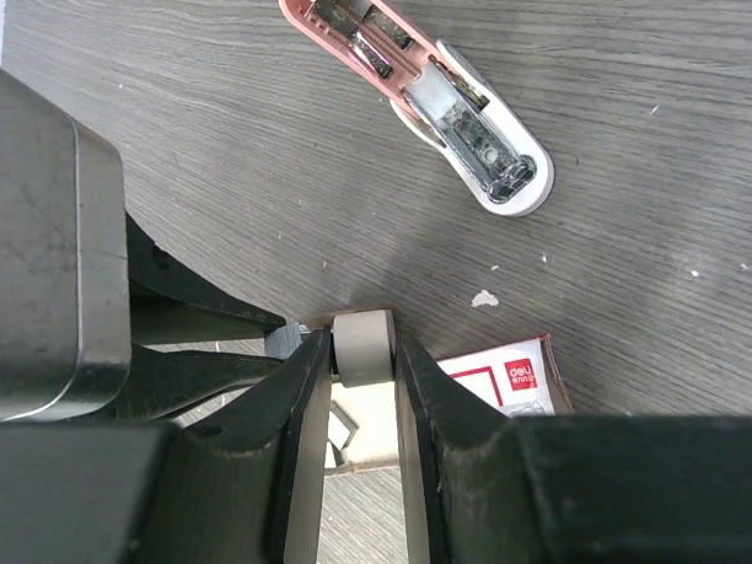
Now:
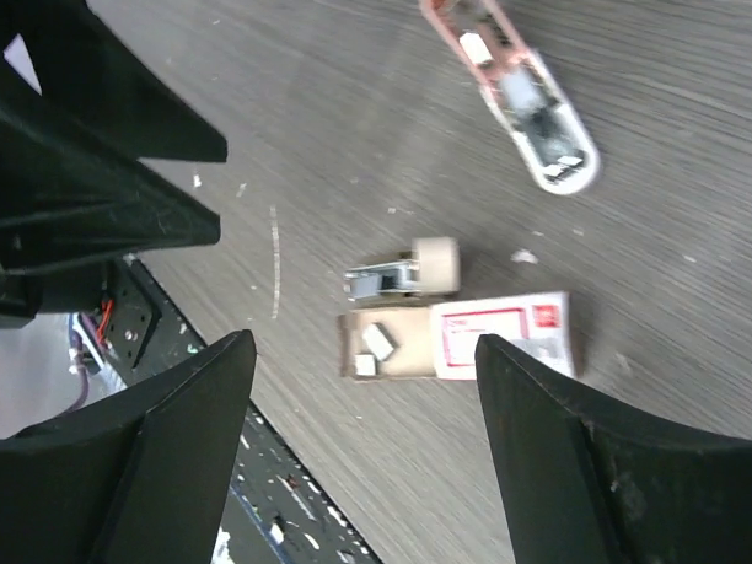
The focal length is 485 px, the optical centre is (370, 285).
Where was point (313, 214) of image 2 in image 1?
[244, 280]
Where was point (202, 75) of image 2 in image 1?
[115, 145]
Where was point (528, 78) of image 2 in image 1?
[441, 78]
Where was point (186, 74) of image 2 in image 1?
[100, 146]
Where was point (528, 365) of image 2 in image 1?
on the gripper
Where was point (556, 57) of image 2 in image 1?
[471, 47]
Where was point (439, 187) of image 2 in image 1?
[371, 228]
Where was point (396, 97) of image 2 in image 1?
[307, 131]
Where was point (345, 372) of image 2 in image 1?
hidden
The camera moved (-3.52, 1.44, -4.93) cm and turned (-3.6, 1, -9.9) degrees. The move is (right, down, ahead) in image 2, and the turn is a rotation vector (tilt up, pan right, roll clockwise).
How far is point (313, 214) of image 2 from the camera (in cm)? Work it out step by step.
Same point in image 1: (244, 280)
Lens distortion: small
Corrected for the turn = (244, 280) rotated by (3.6, -1, 9.9) degrees = (240, 227)
Disparity in x = 240 - 313 = -73 px
Pixels from centre = 240 - 370 = -130 px
Depth = (focal length * move right - pixels from centre * move ahead) / disparity = (485 * (-3.52) - (-130) * (-4.93)) / (-73) = (-1707.2 - 640.9) / (-73) = -2348.1 / (-73) = 32.2 cm
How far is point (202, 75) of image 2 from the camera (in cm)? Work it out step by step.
Same point in image 1: (115, 145)
Lens distortion: small
Corrected for the turn = (115, 145) rotated by (3.6, -1, 9.9) degrees = (130, 66)
Disparity in x = 130 - 202 = -72 px
Pixels from centre = 130 - 370 = -240 px
Depth = (focal length * move right - pixels from centre * move ahead) / disparity = (485 * (-3.52) - (-240) * (-4.93)) / (-72) = (-1707.2 - 1183.2) / (-72) = -2890.4 / (-72) = 40.1 cm
